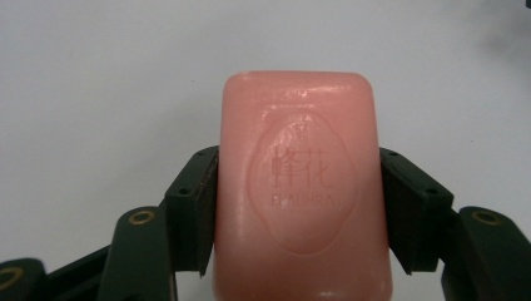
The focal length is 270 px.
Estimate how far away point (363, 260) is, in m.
0.075
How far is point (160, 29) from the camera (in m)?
0.180
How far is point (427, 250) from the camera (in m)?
0.071
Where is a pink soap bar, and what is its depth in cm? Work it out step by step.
Location: (301, 247)
Opposite edges: (218, 186), (381, 186)
Apparent size = 381 - 218 = 163 px
True size ≈ 4.9 cm
Depth = focal length · true size / apparent size = 270 · 4.9 / 163 = 8.1 cm
